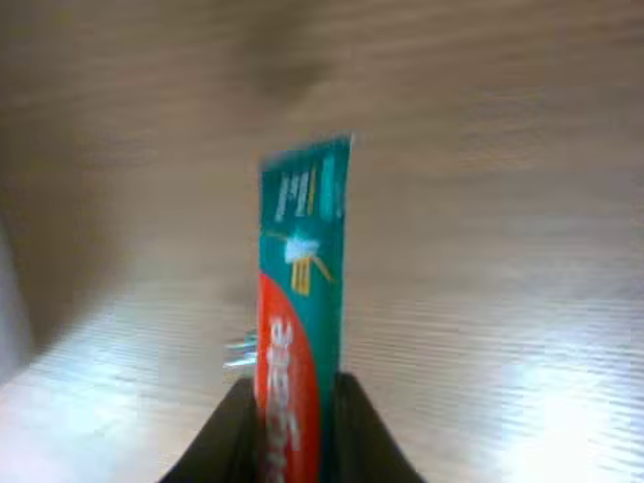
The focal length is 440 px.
Teleop check: in the wrist view, should I jog up or down to line up with the toothpaste tube near (315, 266), and how far? Round it.
Up by 4cm.
So how far away from us is the toothpaste tube near (315, 266) in this picture? Round it.
7cm.
